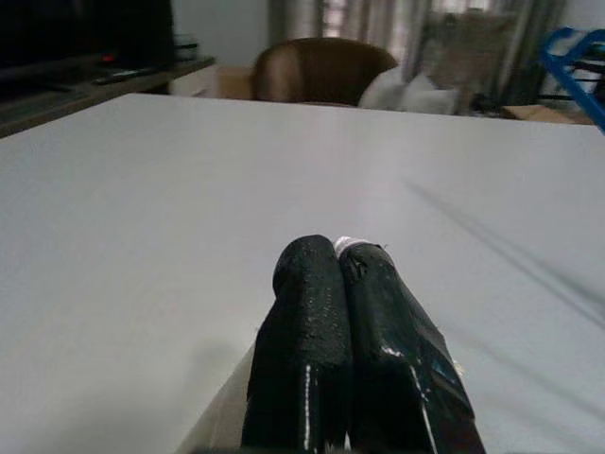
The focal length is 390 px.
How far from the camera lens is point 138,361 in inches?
8.12

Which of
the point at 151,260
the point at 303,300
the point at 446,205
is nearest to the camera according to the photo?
the point at 303,300

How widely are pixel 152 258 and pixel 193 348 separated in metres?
0.099

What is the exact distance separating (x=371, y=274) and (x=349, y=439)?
0.029 m

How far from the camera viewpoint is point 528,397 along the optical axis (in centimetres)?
19.6

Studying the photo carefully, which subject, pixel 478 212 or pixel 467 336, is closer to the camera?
pixel 467 336

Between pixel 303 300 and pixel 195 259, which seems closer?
pixel 303 300

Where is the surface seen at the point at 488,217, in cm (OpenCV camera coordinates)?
(17.1, -1.3, 36.1)

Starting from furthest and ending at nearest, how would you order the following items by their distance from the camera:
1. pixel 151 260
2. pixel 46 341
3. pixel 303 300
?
pixel 151 260, pixel 46 341, pixel 303 300

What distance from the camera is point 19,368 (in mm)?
201

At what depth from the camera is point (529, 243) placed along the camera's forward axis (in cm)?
32.4

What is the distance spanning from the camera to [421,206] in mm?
373

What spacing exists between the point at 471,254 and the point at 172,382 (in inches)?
9.26

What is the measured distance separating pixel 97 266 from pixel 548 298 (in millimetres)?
317

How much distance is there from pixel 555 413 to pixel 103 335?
242 millimetres

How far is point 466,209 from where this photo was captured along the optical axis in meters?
0.373

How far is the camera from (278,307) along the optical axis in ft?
0.225

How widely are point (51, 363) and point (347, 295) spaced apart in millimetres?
202

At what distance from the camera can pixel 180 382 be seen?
19.6 cm

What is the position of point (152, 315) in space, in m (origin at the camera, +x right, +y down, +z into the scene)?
(-0.094, 0.052, 0.236)

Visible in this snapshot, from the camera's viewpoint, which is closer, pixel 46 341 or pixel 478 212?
pixel 46 341

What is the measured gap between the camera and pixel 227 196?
0.376 meters

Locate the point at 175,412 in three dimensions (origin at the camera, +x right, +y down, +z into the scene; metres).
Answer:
(-0.061, 0.086, 0.182)
